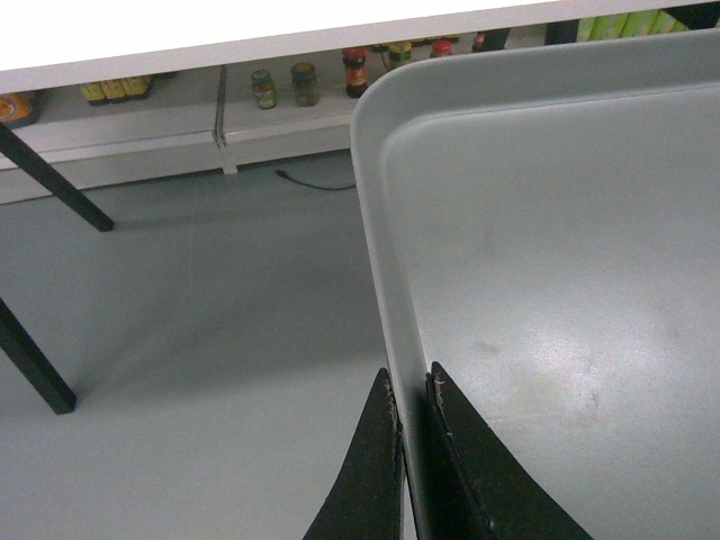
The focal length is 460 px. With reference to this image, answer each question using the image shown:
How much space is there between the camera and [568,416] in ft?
0.328

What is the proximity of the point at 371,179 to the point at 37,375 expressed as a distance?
1.038 meters

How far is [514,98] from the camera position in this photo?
0.474ft

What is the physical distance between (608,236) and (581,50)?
0.061 m

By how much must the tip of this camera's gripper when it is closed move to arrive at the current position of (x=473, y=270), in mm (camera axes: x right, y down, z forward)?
(18, -25, 17)

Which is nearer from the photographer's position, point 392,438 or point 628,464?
point 392,438

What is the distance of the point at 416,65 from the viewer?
0.461 ft

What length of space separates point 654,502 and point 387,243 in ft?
0.272

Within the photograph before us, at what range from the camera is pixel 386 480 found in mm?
67

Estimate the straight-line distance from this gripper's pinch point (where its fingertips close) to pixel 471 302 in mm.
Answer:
27

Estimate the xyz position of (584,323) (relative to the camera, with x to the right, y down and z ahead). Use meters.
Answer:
(0.054, 0.011, 0.113)

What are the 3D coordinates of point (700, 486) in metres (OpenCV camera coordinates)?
(0.069, 0.043, 0.093)

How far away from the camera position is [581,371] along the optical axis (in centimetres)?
10.6

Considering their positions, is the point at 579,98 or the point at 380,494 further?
the point at 579,98

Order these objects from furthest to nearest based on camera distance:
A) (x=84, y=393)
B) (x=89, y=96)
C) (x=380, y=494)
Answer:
(x=89, y=96) → (x=84, y=393) → (x=380, y=494)

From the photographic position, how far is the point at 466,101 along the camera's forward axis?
5.70 inches

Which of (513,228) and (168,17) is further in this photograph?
(168,17)

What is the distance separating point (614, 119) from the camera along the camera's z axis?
139 mm

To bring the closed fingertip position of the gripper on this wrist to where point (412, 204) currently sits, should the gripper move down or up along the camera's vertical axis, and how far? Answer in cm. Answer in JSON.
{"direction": "up", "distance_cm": 4.4}

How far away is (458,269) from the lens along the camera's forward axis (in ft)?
0.387

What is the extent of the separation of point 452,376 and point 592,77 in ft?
0.352

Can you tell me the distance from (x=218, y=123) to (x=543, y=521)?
1506 millimetres

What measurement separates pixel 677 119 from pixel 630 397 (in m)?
0.095

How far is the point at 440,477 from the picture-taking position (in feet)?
0.269

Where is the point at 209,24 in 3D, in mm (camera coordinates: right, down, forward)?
(-164, -266, 472)

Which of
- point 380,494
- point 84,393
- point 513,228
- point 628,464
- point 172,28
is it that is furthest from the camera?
point 84,393

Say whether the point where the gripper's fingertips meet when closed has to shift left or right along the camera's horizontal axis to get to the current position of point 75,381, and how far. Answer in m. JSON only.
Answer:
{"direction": "left", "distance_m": 0.684}
